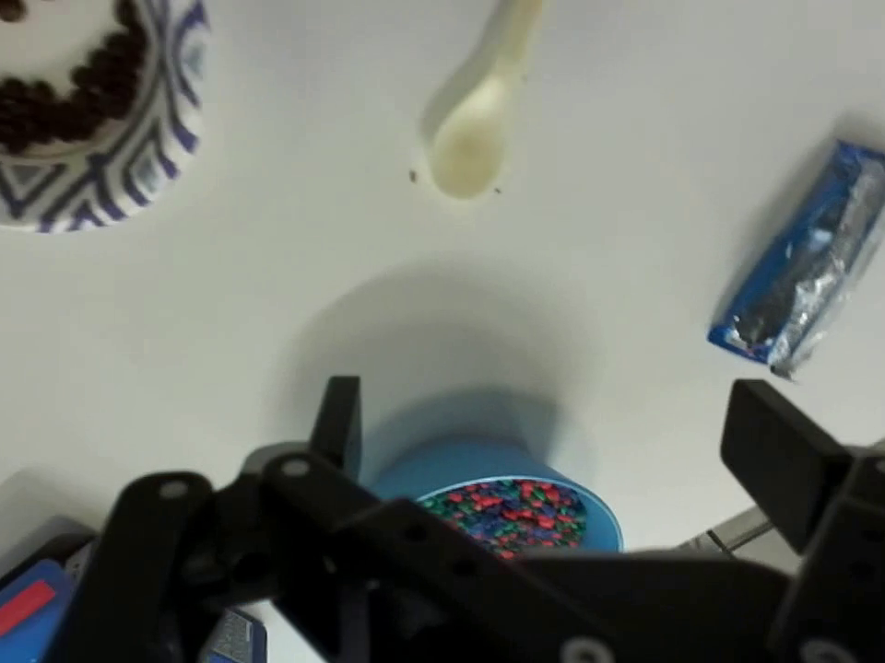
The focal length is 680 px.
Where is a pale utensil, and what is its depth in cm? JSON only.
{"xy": [472, 130], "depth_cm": 31.8}
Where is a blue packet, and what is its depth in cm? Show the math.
Pixel: (772, 325)
Edge pixels: (780, 234), (853, 285)
Apparent span = sqrt((853 - 780)**2 + (285 - 234)**2) = 89 px
Real span ~ 5.1 cm
Distance = focal length * real span / apparent span = 680 * 5.1 / 89 = 39.0 cm
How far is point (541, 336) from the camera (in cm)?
39.8
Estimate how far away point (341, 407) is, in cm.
14.0
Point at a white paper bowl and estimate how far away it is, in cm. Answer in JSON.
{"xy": [79, 187], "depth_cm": 27.7}
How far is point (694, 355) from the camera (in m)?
0.428
